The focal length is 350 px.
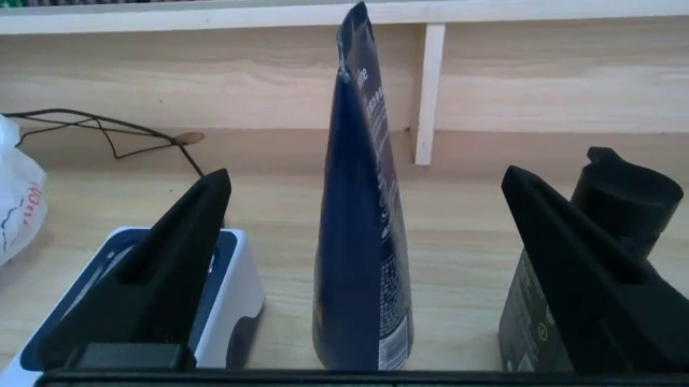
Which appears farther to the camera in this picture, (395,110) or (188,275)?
(395,110)

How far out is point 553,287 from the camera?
0.307 ft

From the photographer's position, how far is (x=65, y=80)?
527 mm

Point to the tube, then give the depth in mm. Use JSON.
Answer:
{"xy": [361, 215], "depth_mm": 113}

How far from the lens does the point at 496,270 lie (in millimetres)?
275

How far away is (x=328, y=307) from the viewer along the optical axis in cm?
15.1

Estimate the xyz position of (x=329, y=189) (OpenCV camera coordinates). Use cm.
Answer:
(-0.4, -0.1, 11.2)

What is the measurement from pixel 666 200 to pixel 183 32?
1.691 feet

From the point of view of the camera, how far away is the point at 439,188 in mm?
374

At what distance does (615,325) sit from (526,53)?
44.7cm

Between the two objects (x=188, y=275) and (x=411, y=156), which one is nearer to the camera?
(x=188, y=275)

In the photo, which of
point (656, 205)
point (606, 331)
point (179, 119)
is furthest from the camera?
point (179, 119)

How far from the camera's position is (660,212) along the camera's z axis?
12.0cm

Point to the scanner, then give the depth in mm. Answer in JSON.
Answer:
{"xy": [239, 296], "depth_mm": 211}

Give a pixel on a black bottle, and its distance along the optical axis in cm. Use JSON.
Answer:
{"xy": [631, 199], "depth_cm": 12.3}

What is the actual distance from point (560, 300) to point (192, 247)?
0.095m

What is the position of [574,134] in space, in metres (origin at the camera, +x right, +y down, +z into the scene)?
(0.305, -0.079, 0.468)

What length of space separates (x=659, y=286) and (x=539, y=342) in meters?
0.100

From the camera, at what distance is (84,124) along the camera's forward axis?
55.9 cm

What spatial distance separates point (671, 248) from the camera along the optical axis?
0.934 feet
